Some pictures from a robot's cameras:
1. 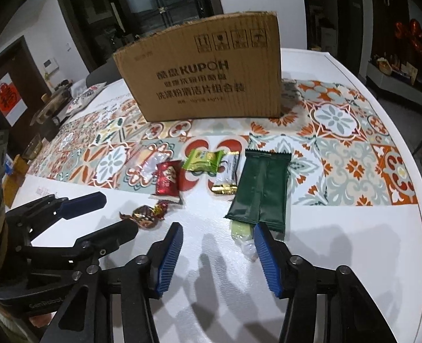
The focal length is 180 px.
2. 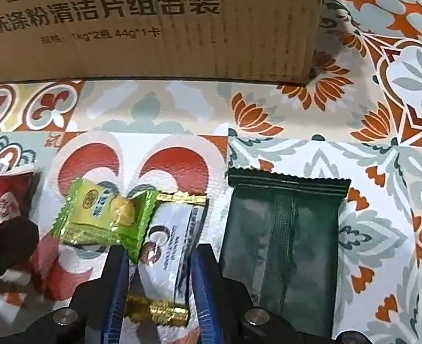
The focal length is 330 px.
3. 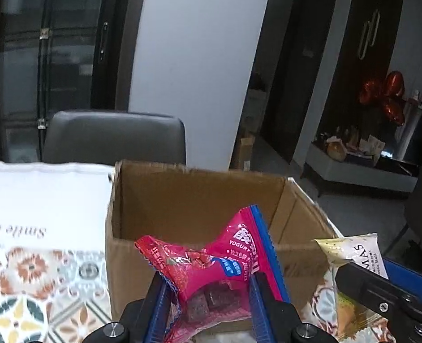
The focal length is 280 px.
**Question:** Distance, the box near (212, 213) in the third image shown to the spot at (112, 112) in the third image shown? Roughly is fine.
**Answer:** approximately 451 millimeters

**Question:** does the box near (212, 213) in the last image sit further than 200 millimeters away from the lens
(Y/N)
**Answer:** Y

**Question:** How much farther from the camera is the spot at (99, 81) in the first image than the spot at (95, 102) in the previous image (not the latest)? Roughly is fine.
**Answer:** 598 millimeters

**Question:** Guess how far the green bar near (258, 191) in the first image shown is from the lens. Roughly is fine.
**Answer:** approximately 159 millimeters

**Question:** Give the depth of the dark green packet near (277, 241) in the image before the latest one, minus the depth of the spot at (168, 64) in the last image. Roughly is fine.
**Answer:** -1143 millimeters

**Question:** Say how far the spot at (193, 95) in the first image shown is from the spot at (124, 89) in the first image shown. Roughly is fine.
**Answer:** approximately 463 millimeters

